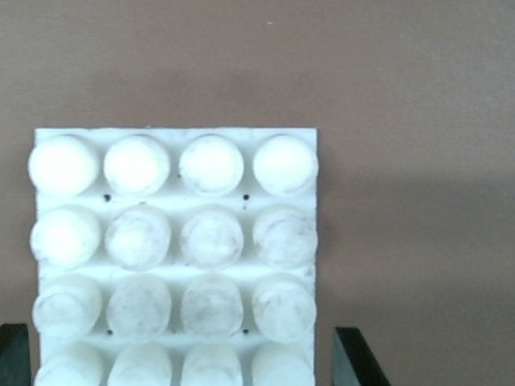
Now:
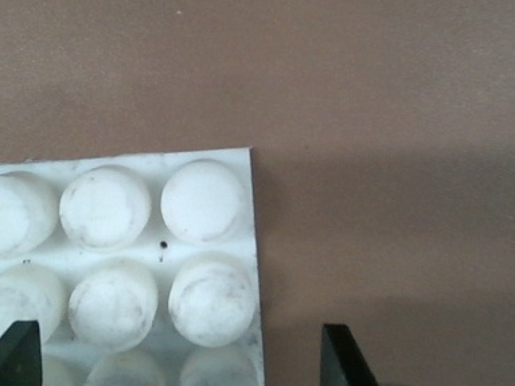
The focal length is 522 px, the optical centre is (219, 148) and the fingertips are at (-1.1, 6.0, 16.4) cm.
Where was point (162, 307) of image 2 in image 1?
[248, 241]
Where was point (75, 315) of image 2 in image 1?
[187, 241]
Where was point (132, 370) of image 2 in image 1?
[223, 285]
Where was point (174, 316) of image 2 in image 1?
[258, 247]
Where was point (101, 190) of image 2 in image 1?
[214, 150]
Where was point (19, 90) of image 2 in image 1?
[143, 74]
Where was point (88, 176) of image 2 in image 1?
[202, 140]
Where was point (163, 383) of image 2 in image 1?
[242, 299]
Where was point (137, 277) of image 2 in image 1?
[231, 218]
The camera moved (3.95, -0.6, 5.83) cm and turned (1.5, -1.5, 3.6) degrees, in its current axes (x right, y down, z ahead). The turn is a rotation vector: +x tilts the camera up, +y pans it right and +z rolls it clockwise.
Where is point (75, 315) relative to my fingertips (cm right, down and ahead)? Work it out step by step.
Match in image 1: (187, 241)
Lens distortion: small
Without the rotation = (187, 241) rotated by (-1.5, 1.5, -3.6) degrees = (207, 256)
Shift in x = 207 - 75 = 132 px
Pixels from centre = 207 - 219 = -12 px
Depth = (focal length * move right - pixels from centre * move ahead) / shift = (522 * 3.95 - (-12) * 5.83) / 132 = (2061.9 - (-69.96)) / 132 = 2131.86 / 132 = 16.2 cm
Right of the camera = (x - centre x) * depth / focal length = (75 - 219) * 16.2 / 522 = -4.5 cm
Down from the camera = (y - centre y) * depth / focal length = (315 - 148) * 16.2 / 522 = 5.2 cm
Offset = (right, down, depth) - fingertips = (-4.5, 5.2, 16.2) - (-1.1, 6.0, 16.4) = (-3.4, -0.8, -0.2) cm
Between the fingers? maybe
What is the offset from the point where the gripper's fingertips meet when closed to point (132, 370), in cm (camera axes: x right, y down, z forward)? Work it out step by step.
Match in image 1: (223, 285)
Lens distortion: small
Without the rotation = (223, 285) rotated by (-1.5, 1.5, -3.6) degrees = (246, 299)
Shift in x = 246 - 132 = 114 px
Pixels from centre = 246 - 219 = 27 px
Depth = (focal length * move right - pixels from centre * move ahead) / shift = (522 * 3.95 - 27 * 5.83) / 114 = (2061.9 - 157.41) / 114 = 1904.49 / 114 = 16.7 cm
Right of the camera = (x - centre x) * depth / focal length = (132 - 219) * 16.7 / 522 = -2.8 cm
Down from the camera = (y - centre y) * depth / focal length = (370 - 148) * 16.7 / 522 = 7.1 cm
Offset = (right, down, depth) - fingertips = (-2.8, 7.1, 16.7) - (-1.1, 6.0, 16.4) = (-1.7, 1.1, 0.3) cm
Between the fingers? maybe
